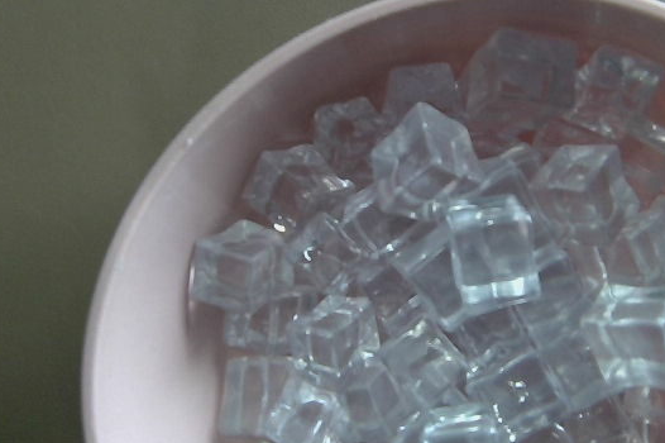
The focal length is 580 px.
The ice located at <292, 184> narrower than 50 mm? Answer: yes
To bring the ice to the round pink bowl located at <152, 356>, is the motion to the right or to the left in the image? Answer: left
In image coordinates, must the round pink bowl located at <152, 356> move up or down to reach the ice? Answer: up
